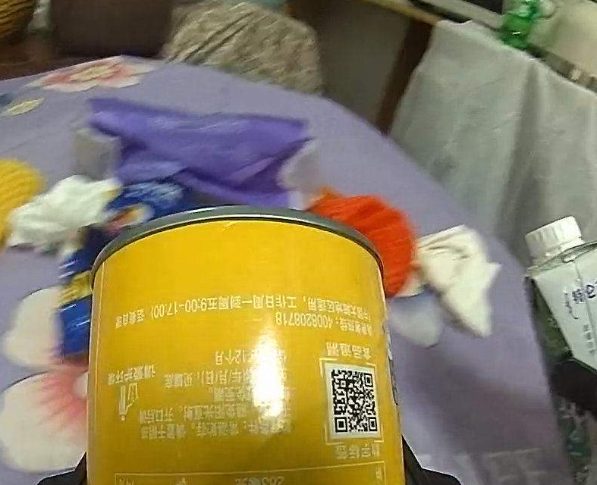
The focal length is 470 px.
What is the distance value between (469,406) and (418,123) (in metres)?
0.670

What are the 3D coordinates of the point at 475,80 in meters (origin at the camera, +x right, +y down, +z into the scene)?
(0.310, -0.289, 0.743)

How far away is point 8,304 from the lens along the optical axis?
0.706ft

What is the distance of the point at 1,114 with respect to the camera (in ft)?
1.196

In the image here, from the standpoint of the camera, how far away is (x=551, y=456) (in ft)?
0.784

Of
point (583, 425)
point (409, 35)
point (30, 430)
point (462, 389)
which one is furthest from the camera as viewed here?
point (409, 35)

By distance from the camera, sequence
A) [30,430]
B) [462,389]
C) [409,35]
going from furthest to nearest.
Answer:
[409,35], [462,389], [30,430]

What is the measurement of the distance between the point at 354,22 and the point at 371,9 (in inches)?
2.97

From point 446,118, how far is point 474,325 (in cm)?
56.4

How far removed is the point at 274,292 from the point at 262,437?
2.4cm

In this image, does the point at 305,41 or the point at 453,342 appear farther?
the point at 305,41

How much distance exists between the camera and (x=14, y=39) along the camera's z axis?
26.39 inches

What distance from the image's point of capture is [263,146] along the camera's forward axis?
25.6 cm

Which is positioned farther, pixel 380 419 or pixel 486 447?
pixel 486 447

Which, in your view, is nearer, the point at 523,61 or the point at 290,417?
the point at 290,417

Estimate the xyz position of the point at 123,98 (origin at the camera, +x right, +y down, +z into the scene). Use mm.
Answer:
(-174, -154, 441)

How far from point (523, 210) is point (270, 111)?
1.452 feet

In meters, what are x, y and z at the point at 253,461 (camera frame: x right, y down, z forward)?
(-0.006, 0.033, 0.065)

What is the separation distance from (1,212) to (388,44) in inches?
44.23

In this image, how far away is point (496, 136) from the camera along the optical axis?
0.721 m

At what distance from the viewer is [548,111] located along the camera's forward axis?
646 mm

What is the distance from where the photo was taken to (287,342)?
0.075 meters

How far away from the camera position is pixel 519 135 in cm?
69.3
